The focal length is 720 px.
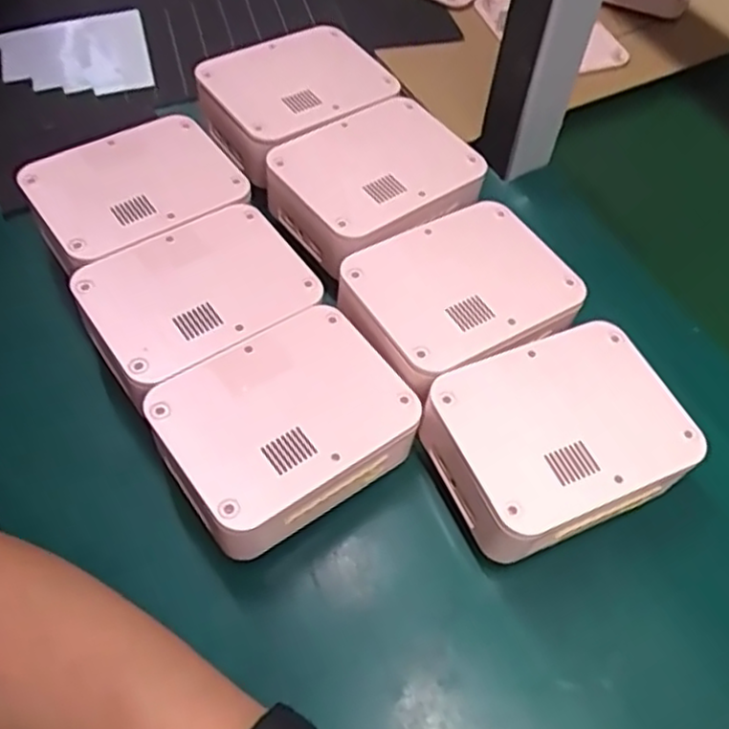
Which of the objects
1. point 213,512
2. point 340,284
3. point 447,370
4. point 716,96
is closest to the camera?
point 213,512

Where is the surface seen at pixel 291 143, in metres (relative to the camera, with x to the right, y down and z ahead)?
(-0.050, -0.149, 0.489)

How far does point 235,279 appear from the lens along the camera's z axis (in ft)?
1.423

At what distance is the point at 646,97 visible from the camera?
0.599 m

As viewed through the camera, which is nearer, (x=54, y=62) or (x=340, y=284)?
(x=340, y=284)

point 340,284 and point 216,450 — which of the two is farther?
point 340,284

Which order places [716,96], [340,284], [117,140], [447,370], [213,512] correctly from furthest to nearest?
[716,96], [117,140], [340,284], [447,370], [213,512]

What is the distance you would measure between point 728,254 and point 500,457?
43.6 cm

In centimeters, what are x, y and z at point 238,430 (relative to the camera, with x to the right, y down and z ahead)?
(-6.5, 3.5, 37.4)

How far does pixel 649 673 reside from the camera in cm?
40.4

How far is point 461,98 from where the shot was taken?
689mm

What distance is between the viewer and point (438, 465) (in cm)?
39.8

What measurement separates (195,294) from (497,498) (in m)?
0.207

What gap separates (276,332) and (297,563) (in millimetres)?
137

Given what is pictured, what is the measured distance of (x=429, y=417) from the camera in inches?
15.66

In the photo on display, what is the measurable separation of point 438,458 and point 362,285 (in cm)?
11.2

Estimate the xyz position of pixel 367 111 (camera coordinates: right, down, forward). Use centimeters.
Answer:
(0.2, -18.2, 51.7)

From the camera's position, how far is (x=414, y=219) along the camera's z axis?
46.2cm

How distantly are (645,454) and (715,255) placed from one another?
38.2cm

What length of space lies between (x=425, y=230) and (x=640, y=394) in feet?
0.531

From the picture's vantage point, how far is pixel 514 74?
1.580ft

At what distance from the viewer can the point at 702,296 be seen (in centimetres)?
68.2

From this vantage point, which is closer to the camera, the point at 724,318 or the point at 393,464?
the point at 393,464
